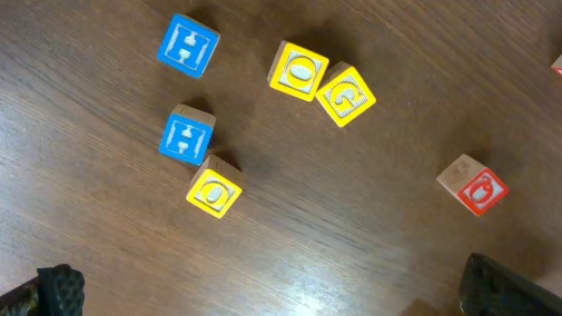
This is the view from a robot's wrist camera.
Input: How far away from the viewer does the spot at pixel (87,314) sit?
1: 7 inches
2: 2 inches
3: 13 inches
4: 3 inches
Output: 4: 3 inches
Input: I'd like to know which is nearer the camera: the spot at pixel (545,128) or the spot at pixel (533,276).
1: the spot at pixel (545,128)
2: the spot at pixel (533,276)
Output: 1: the spot at pixel (545,128)
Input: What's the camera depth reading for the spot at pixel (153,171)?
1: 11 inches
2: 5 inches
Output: 1: 11 inches
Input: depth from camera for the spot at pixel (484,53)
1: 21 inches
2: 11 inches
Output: 2: 11 inches
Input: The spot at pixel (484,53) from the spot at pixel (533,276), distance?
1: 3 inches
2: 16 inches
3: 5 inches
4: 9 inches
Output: 4: 9 inches
